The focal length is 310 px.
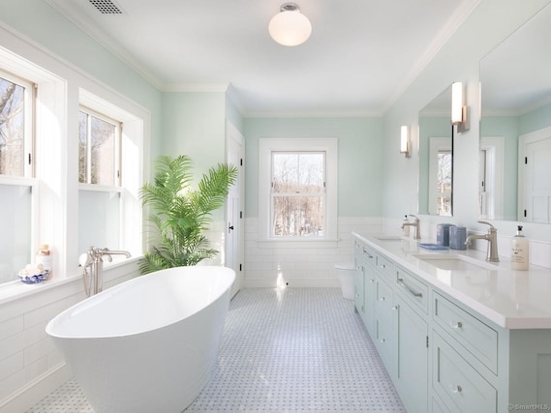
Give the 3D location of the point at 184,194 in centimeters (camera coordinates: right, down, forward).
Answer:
(-104, -13, 358)

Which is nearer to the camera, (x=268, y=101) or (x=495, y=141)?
(x=495, y=141)

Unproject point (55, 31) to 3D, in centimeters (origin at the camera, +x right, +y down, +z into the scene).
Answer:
(-148, -118, 211)

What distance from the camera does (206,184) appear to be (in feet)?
10.8

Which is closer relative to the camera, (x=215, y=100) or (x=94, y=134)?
(x=94, y=134)

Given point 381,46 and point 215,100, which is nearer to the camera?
point 381,46

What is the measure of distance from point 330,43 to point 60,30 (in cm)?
201

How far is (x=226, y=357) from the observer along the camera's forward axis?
253cm

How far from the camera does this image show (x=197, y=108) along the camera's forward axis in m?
3.66

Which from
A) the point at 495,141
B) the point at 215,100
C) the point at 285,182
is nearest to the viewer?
the point at 495,141

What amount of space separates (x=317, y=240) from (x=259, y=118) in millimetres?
2031

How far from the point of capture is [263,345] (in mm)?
2730

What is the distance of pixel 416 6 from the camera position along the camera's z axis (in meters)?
2.14

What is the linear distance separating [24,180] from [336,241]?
3697 millimetres

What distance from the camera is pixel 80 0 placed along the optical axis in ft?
7.01

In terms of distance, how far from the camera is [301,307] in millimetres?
3760

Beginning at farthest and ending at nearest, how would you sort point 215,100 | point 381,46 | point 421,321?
point 215,100 → point 381,46 → point 421,321

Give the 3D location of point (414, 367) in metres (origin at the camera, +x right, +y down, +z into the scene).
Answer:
(0.71, 0.82, 1.58)

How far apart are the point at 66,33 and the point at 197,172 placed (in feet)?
5.71

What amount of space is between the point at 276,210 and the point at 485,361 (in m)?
3.85

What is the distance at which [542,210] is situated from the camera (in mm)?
1453

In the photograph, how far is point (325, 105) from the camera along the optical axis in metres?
4.34

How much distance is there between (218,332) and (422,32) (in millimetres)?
2764
